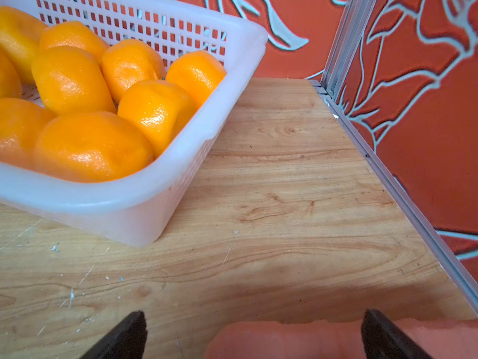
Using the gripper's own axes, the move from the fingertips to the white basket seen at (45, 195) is 79mm left, 49mm up and 12mm forward.
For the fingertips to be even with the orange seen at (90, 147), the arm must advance 81mm.
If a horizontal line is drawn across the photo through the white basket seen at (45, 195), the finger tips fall below it.
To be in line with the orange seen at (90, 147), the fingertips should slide 108mm left.
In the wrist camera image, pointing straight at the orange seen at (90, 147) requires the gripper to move up.
